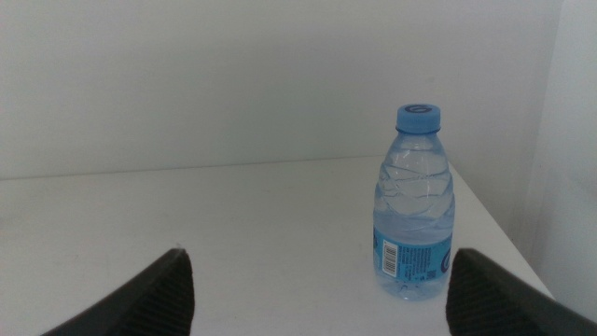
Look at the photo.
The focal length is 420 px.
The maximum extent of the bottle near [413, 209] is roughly 16.6 centimeters.
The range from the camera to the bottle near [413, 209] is 33.5 centimeters.
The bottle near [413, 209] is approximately 6.3 centimeters in width.
